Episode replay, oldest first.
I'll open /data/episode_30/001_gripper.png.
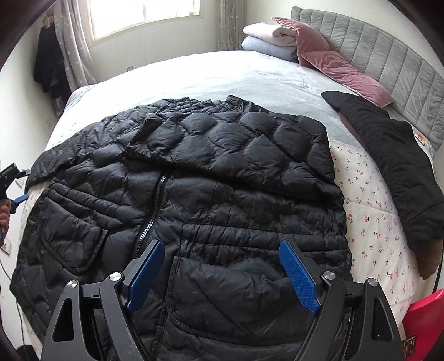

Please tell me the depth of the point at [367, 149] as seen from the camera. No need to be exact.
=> about 331 mm
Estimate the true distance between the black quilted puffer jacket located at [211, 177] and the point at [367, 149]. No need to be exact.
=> about 426 mm
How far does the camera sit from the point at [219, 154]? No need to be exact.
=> about 250 mm
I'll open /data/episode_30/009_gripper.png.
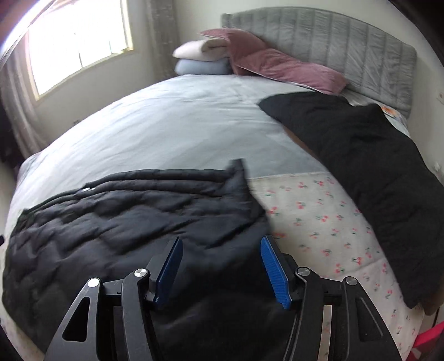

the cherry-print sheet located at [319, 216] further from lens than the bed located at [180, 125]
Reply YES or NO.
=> NO
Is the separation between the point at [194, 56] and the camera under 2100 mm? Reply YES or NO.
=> YES
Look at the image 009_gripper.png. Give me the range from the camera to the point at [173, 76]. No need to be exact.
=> about 1797 mm
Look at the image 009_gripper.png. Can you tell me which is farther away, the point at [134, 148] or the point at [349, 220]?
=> the point at [134, 148]
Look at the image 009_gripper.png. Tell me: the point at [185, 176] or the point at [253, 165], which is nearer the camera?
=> the point at [185, 176]
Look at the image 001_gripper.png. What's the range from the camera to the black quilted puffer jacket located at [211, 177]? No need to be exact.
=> about 241 mm
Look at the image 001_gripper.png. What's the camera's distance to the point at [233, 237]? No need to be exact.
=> about 198 mm
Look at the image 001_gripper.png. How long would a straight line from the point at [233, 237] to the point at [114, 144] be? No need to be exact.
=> about 305 mm
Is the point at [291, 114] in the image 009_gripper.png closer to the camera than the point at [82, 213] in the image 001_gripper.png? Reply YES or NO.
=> NO
